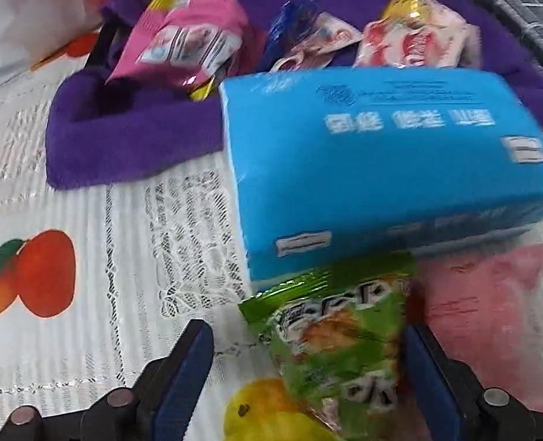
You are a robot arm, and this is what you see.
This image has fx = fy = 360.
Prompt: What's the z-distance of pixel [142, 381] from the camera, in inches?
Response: 3 inches

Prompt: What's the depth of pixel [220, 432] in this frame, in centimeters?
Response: 13 centimeters

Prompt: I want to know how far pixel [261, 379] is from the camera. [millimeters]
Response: 139 millimeters

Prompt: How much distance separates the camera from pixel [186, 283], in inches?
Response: 6 inches

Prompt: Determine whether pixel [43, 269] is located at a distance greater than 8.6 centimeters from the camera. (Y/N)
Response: Y

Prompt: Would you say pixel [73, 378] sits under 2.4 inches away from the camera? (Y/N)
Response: N

